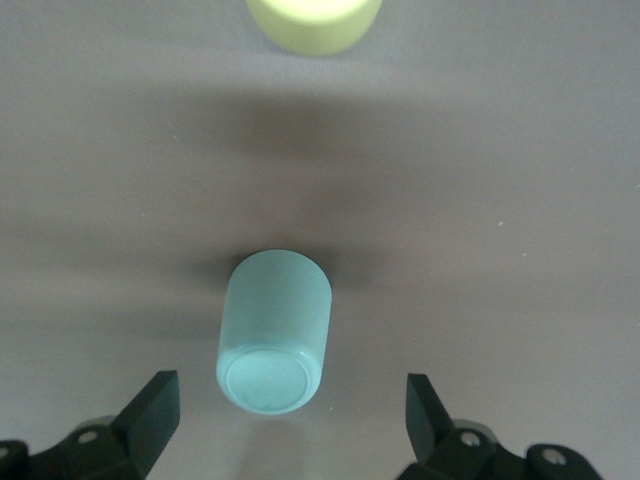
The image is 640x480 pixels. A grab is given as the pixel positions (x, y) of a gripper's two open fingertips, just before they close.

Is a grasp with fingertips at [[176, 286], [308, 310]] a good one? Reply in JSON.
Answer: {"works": false, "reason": "finger_hits_object"}

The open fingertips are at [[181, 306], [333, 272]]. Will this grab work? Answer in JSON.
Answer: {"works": false, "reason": "slips"}

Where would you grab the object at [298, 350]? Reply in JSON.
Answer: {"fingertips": [[201, 326], [342, 342]]}

